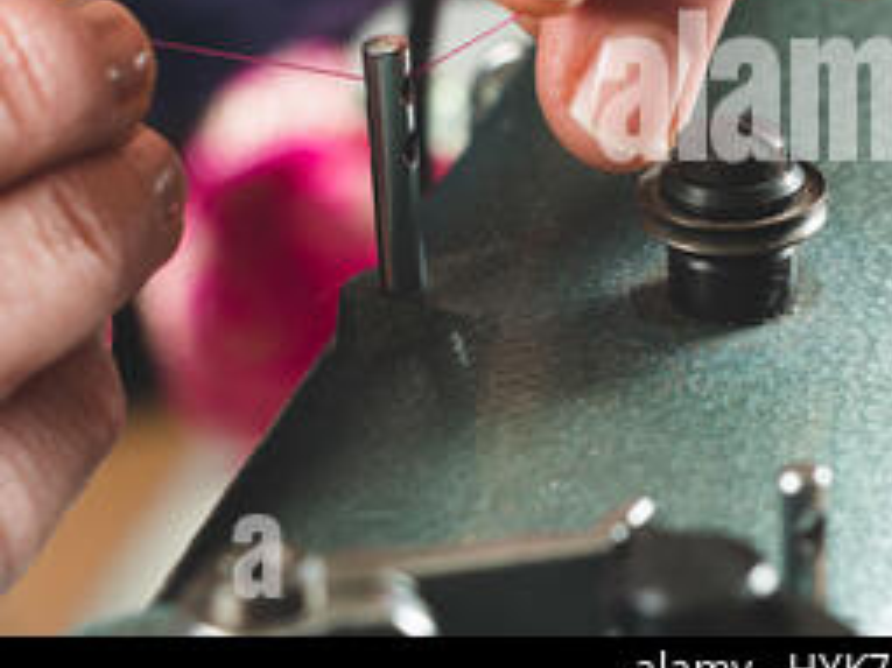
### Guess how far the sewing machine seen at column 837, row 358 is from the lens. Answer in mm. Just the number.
328

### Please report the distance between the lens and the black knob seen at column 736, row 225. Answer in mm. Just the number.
328

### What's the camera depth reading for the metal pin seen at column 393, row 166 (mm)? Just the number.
339

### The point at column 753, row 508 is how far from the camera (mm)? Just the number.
305

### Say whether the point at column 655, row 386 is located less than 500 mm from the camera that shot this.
yes

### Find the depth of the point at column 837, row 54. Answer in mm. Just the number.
396

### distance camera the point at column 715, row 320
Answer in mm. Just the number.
333

